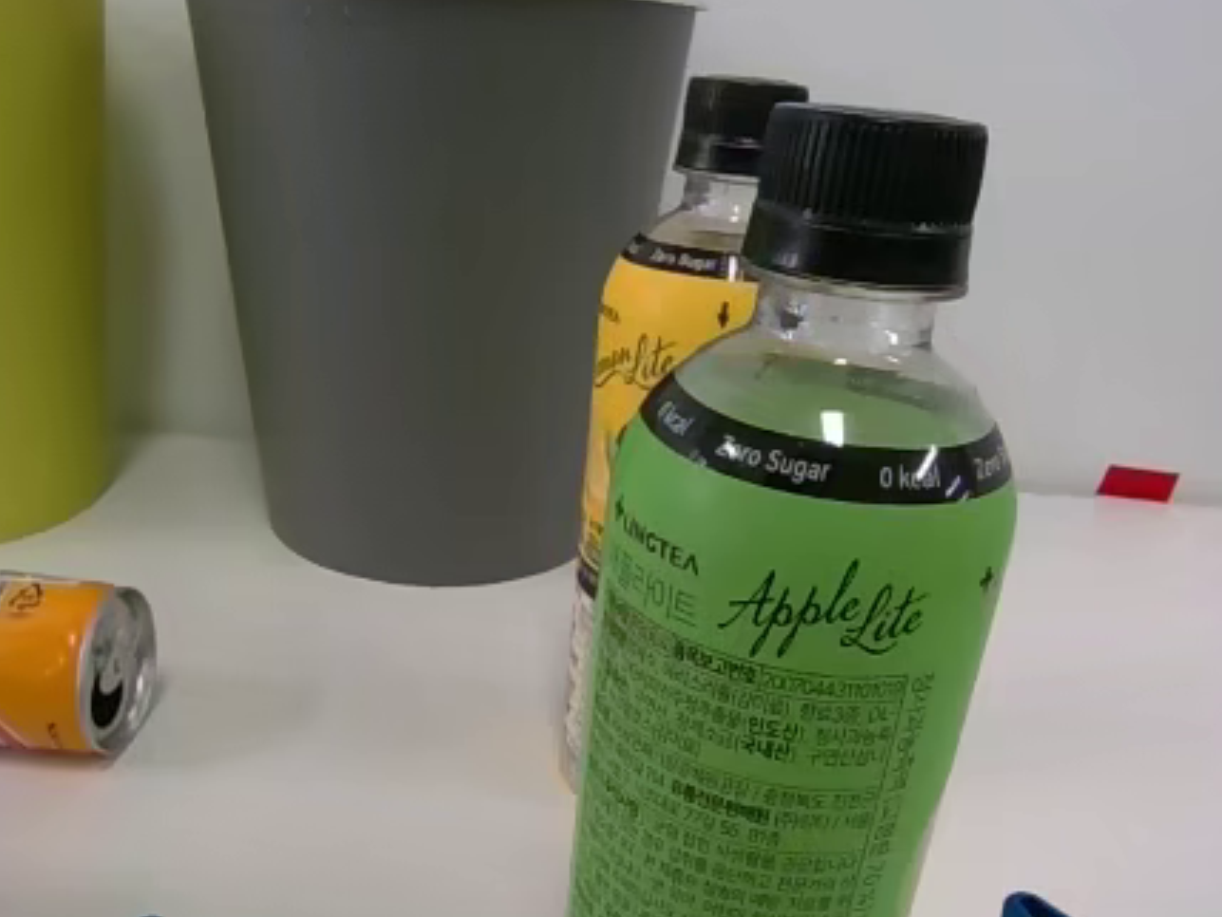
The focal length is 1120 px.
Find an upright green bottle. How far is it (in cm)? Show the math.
Location: (779, 727)
Opposite edges: (595, 647), (966, 708)
Size in the image = √((966 - 595)² + (708 - 647)²) = 376 px
Real size ≈ 5.8 cm
Depth = focal length × real size / size in the image = 1120 × 5.8 / 376 = 17.3 cm
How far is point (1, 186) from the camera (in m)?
0.42
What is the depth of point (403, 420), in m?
0.43
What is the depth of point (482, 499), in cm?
45.5
